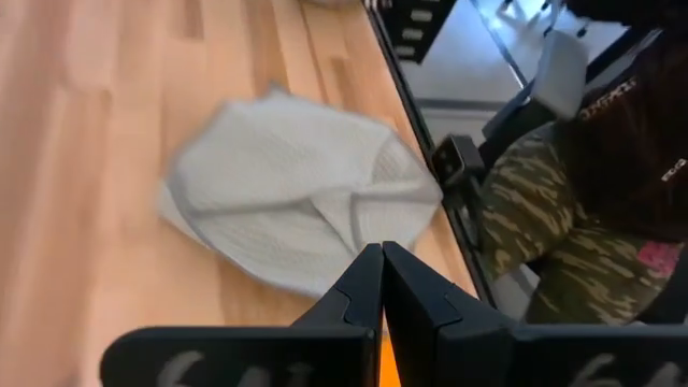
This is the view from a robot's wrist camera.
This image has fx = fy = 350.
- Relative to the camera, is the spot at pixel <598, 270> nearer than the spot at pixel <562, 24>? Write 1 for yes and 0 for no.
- 1
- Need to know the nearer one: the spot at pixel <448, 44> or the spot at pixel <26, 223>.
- The spot at pixel <26, 223>, by the look of it.
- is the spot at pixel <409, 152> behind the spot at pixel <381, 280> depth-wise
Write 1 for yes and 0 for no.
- 1
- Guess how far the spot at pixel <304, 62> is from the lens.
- Maybe 43.4 centimetres.
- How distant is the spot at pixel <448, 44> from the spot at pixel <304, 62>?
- Best guess: 196.2 centimetres.
